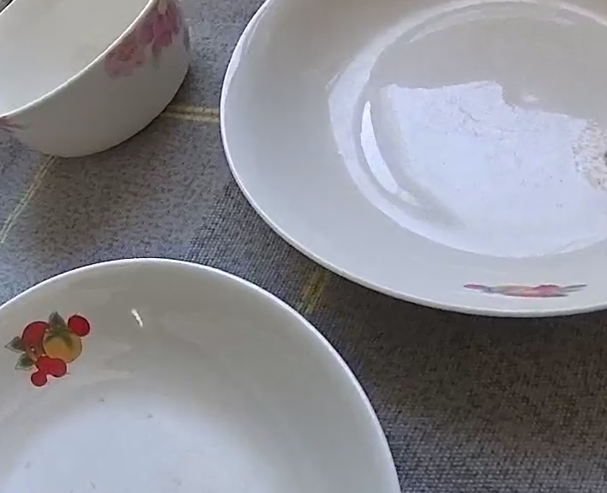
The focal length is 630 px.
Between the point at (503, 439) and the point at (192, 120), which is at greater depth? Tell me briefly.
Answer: The farther one is the point at (192, 120).
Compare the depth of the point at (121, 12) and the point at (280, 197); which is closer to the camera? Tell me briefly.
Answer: The point at (280, 197) is closer to the camera.
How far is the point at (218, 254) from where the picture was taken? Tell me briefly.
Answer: 21.2 cm from the camera.
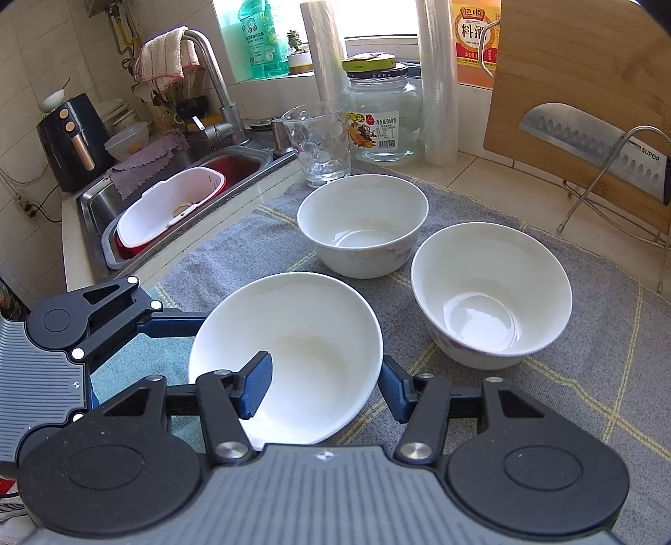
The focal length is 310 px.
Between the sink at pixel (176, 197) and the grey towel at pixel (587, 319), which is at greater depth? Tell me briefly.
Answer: The farther one is the sink.
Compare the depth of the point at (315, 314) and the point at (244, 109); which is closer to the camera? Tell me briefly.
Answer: The point at (315, 314) is closer to the camera.
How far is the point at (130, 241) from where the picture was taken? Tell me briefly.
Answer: 44.4 cm from the camera.
